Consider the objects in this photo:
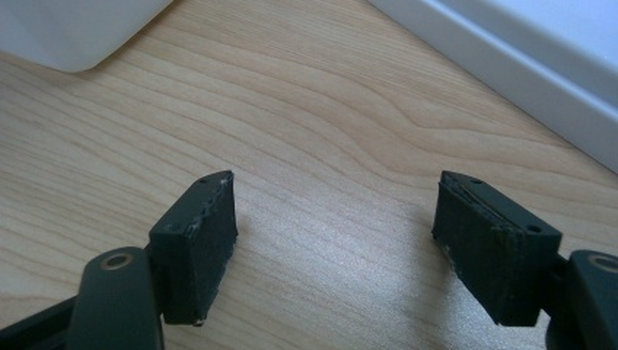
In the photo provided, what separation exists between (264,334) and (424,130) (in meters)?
0.10

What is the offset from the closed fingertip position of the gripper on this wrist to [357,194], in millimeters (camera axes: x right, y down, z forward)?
(9, 1, 3)

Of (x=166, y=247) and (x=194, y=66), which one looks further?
(x=194, y=66)

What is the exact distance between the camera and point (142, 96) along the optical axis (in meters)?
0.14

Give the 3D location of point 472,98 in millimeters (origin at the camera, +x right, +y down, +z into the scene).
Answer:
(72, -33, 138)

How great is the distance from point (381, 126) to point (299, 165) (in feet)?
0.12

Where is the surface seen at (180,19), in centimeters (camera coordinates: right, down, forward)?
(-6.7, -8.0, 16.3)

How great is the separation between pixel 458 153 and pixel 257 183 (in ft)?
0.26

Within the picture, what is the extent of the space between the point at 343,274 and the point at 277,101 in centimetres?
7.7

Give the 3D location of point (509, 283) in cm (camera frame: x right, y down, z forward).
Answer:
(4.1, 2.2, 6.4)

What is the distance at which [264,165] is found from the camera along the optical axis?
121 millimetres

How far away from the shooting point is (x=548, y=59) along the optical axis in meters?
0.12

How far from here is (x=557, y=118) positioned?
0.407ft

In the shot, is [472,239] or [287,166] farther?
[287,166]

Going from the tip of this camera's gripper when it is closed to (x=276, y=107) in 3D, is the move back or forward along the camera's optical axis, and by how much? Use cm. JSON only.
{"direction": "forward", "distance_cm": 2.3}

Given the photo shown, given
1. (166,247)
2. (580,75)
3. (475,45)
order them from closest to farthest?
(166,247)
(580,75)
(475,45)

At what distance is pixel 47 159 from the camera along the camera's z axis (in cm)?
12.2

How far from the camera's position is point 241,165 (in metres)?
0.12

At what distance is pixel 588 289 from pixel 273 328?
0.249 feet

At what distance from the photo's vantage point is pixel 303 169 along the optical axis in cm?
12.1

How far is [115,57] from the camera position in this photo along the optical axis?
5.88 inches

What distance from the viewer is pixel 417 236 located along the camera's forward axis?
10.8 centimetres

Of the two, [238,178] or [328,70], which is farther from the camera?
[328,70]

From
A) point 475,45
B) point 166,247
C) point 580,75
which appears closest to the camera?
point 166,247

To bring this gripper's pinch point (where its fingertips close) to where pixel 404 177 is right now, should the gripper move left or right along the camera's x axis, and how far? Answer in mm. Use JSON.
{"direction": "right", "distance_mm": 27}

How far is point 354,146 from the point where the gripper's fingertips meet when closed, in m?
0.02

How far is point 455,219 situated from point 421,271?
29mm
